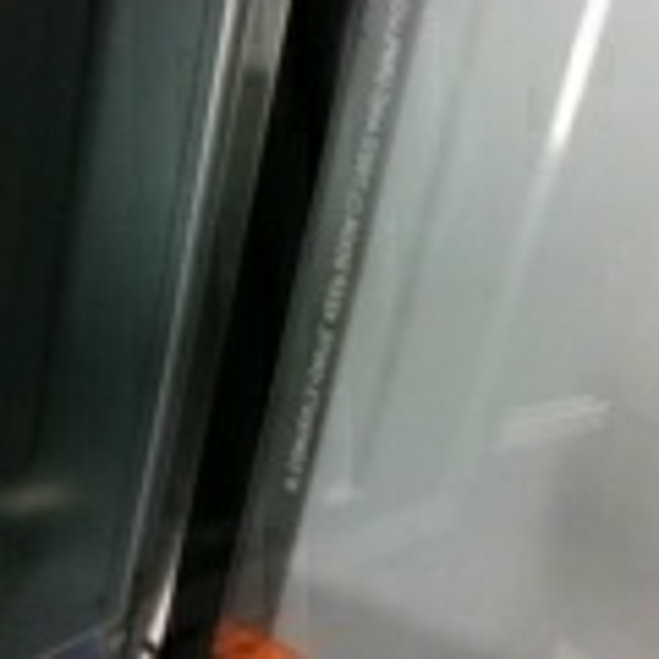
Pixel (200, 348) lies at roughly 22.3 centimeters from the camera.
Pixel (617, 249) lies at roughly 19.5 centimeters from the camera.
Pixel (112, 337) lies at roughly 23.4 centimeters from the camera.
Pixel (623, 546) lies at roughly 20.5 centimeters from the camera.
